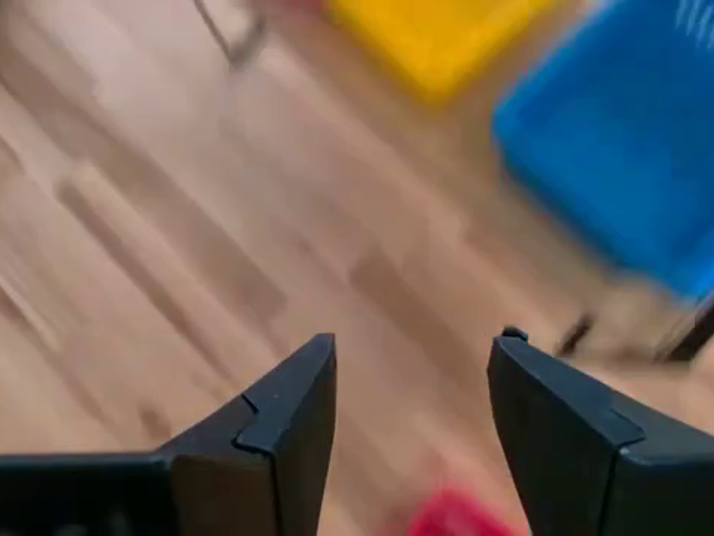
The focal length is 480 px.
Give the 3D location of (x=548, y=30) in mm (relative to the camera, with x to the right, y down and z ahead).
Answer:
(176, -218, 439)

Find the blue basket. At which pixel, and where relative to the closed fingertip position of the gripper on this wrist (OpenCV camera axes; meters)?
(674, 149), offset (0.240, -0.114, 0.269)

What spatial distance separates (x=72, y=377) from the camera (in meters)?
0.410

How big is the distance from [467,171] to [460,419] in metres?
0.210

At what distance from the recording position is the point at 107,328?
1.365ft

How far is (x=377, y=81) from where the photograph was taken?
1.447ft

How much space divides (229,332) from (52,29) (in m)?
0.351

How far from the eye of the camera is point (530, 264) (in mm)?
408

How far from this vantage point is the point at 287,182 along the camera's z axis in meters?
0.430

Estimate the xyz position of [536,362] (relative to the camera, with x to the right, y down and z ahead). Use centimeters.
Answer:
(3.3, 1.7, 8.7)

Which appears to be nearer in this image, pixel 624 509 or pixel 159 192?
pixel 624 509

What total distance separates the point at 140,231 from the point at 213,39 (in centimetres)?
19.4

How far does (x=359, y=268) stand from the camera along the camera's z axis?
414 mm

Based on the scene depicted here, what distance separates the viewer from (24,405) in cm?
40.8

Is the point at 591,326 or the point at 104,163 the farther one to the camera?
the point at 104,163

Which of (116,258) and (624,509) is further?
(116,258)

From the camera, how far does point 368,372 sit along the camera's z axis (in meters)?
0.399

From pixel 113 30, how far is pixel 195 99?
11.5 cm
